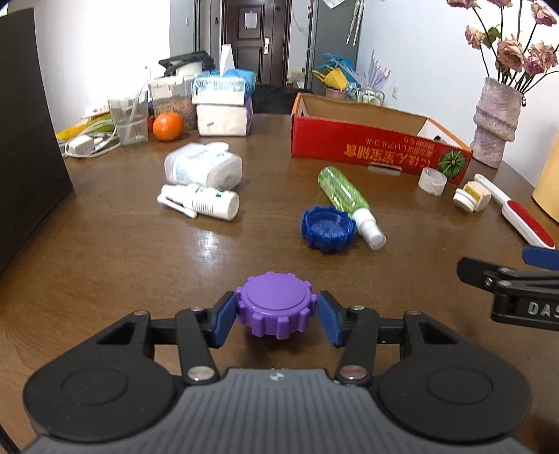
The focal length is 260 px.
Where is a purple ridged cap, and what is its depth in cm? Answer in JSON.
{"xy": [276, 304], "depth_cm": 14.4}
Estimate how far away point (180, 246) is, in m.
0.243
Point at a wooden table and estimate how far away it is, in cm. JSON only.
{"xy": [140, 265], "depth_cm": 22.0}
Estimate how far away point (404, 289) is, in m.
0.214
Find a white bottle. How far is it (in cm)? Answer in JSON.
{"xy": [203, 203], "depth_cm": 26.6}
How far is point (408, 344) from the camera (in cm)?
7.3
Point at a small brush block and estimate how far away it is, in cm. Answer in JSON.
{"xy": [472, 196], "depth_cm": 32.6}
